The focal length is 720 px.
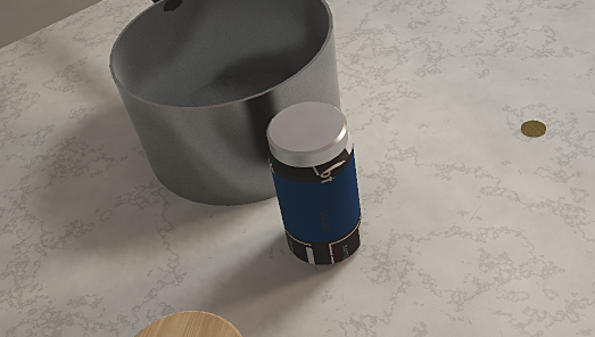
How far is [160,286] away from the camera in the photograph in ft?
1.92

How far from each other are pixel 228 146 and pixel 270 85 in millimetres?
180

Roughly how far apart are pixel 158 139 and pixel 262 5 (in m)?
0.19

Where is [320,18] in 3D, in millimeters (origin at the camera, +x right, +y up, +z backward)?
(21, 138, -667)

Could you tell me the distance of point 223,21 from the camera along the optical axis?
730 mm

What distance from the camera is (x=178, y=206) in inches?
25.57

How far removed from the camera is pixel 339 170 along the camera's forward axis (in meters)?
0.51

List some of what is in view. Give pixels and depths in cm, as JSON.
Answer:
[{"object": "coin", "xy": [532, 129], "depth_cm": 65.5}, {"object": "jar", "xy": [315, 181], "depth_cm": 50.7}, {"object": "pot", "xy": [217, 66], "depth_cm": 76.3}]

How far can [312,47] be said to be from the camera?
0.71 metres

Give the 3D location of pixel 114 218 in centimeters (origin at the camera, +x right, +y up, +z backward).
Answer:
(-16.8, -4.5, -65.0)

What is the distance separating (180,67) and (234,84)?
6.1 cm

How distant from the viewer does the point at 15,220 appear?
0.67 meters

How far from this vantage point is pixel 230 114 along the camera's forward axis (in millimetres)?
565

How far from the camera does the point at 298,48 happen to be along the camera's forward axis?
0.73 meters

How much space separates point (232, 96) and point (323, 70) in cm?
17.2
